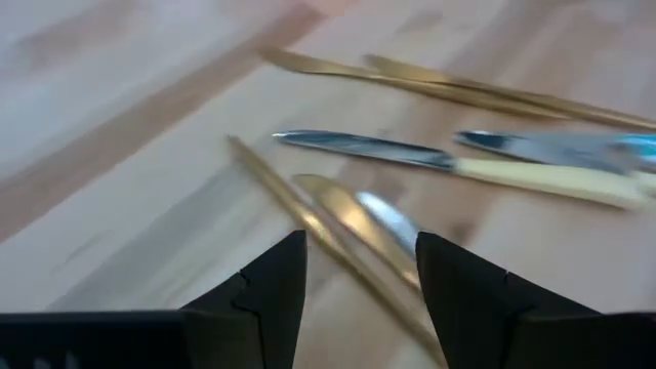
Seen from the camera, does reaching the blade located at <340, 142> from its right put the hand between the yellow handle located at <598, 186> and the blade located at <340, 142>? Yes.
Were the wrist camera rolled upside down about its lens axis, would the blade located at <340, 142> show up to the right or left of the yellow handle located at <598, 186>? Right.
